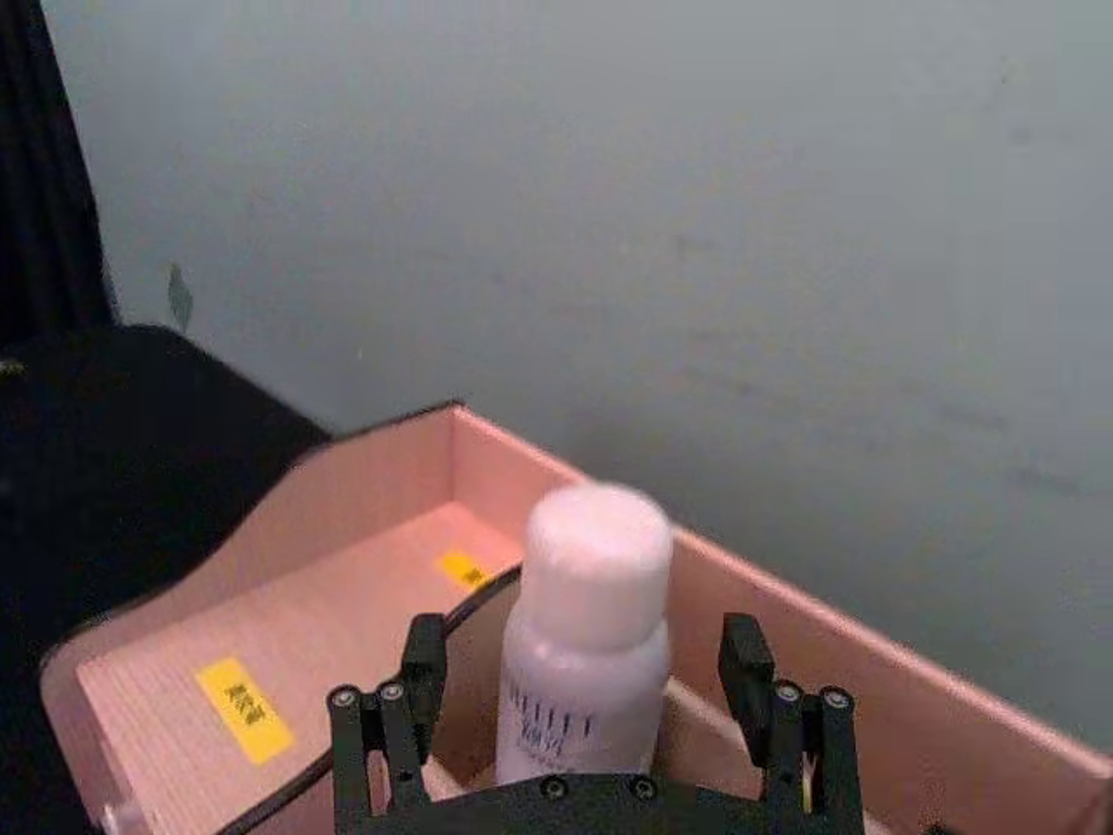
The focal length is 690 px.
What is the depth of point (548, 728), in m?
0.17
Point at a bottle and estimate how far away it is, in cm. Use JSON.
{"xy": [585, 639], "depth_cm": 15.6}
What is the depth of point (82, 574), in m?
0.41
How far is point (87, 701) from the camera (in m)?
0.25
